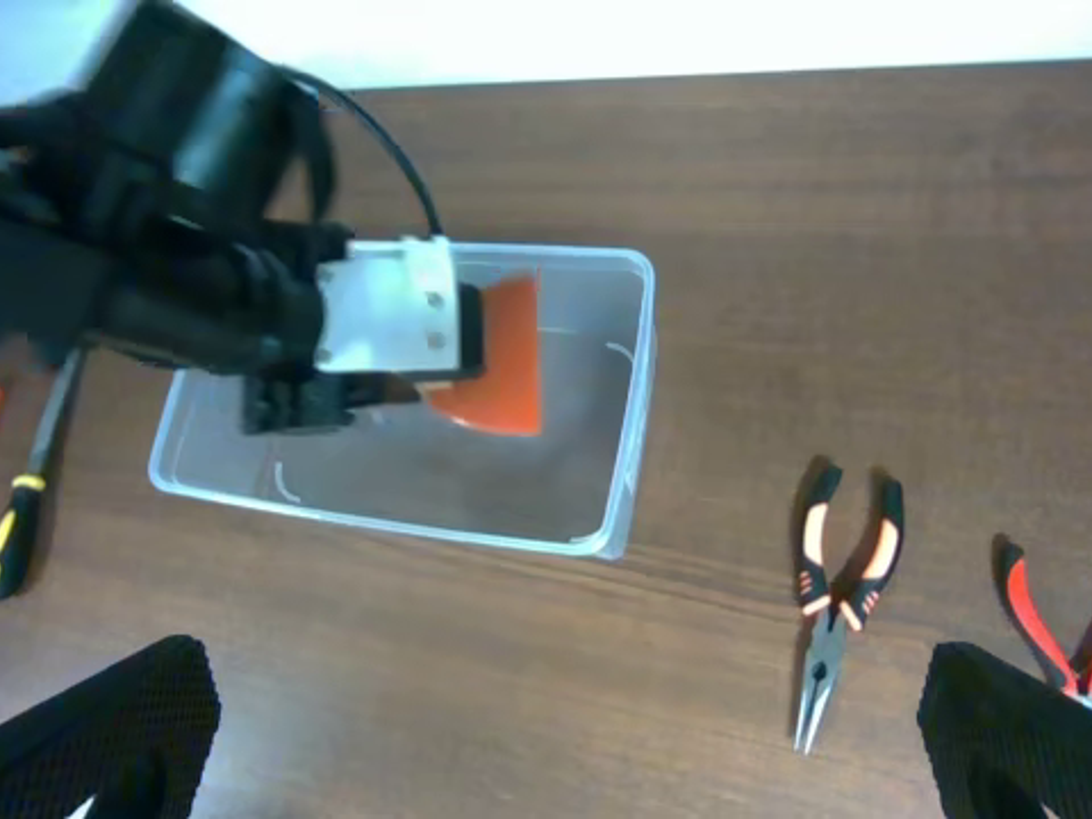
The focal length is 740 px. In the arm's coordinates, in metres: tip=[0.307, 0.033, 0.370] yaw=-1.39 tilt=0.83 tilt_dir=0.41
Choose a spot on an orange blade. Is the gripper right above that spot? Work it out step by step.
Orange blade: at (490, 401)
Where the gripper would land: (718, 693)
Offset right in the image ~ -0.118 m
Offset up in the image ~ 0.160 m
Image right, in the arm's axes = (cos(yaw), sin(yaw)) = (cos(-1.39), sin(-1.39)) = (0.180, -0.984)
Image up, in the arm's axes = (-sin(yaw), cos(yaw)) = (0.984, 0.180)
Move = offset right * image right + offset up * image up = -0.118 * (0.180, -0.984) + 0.160 * (0.984, 0.180) = (0.136, 0.145) m
New position = tip + move = (0.307, 0.033) + (0.136, 0.145) = (0.443, 0.178) m
Distance to move = sqrt(0.136**2 + 0.145**2) = 0.199 m
Lined up (within 0.02 m)? 0.199 >= 0.02, so no
